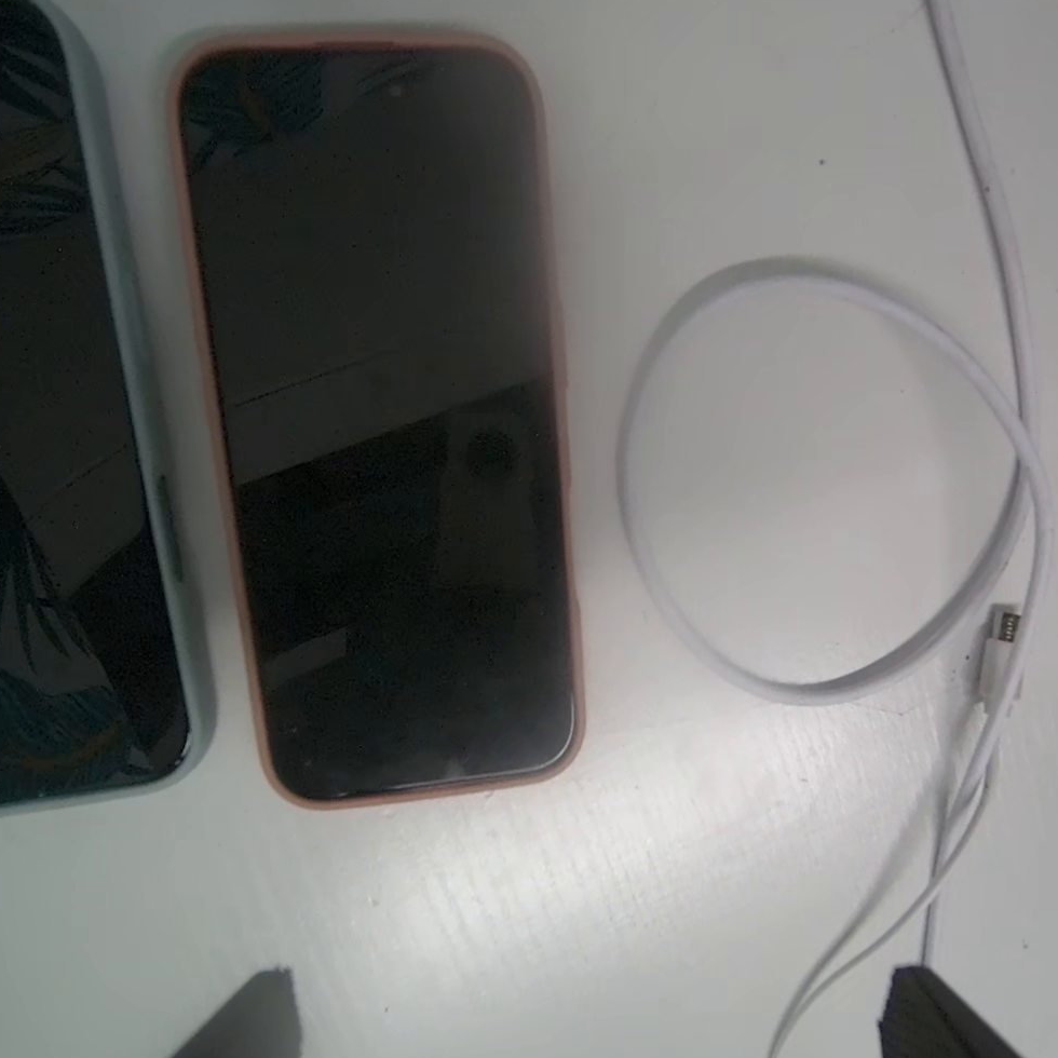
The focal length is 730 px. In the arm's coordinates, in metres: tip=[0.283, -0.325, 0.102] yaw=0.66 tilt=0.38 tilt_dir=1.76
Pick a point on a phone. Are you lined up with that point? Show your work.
Phone: pixel (363, 164)
Going straight down, the gripper lands at: (528, 766)
Gap right in the image ≈ -0.032 m
Gap up in the image ≈ 0.121 m
Image right, in the arm's axes = (cos(yaw), sin(yaw)) = (cos(0.66), sin(0.66)) = (0.790, 0.613)
Image up, in the arm's axes = (-sin(yaw), cos(yaw)) = (-0.613, 0.790)
Move = gap right × image right + gap up × image up = -0.032 × (0.790, 0.613) + 0.121 × (-0.613, 0.790) = (-0.099, 0.076) m
Goal = tip + move = (0.283, -0.325) + (-0.099, 0.076) = (0.184, -0.249) m
Distance to move = √((-0.099)² + 0.076²) = 0.125 m
Lined up (within 0.02 m)? 0.125 ≥ 0.02, so no
